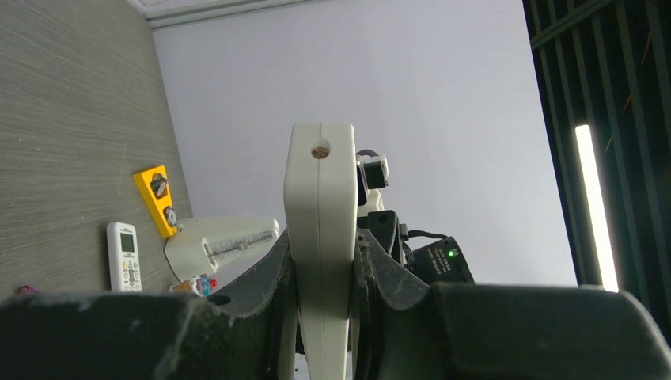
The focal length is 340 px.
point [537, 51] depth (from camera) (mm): 2442
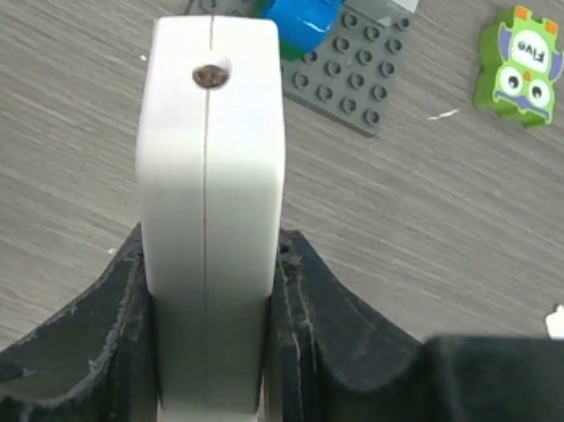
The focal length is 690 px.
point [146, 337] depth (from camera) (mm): 104
